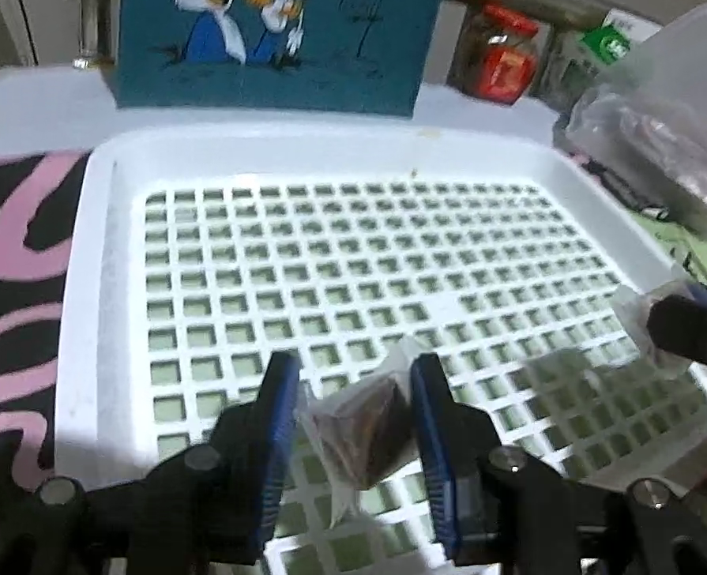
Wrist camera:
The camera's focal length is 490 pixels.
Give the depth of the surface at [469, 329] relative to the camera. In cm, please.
22.1 cm
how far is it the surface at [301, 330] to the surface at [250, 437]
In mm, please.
115 mm
